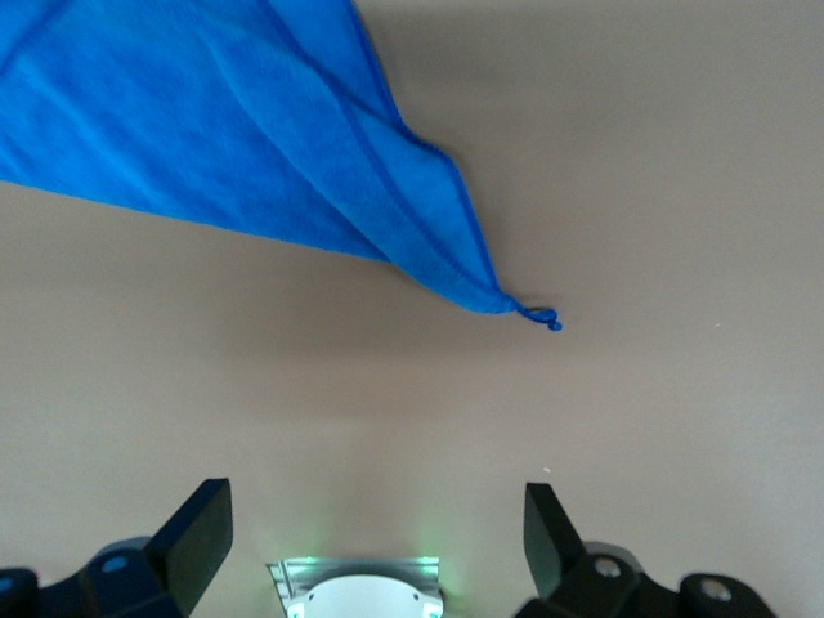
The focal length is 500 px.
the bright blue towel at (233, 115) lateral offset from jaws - Left by 8.8cm
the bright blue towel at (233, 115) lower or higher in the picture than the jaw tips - Higher
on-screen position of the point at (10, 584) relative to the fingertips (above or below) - Below
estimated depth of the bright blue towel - 27.2cm
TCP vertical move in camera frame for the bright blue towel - Up
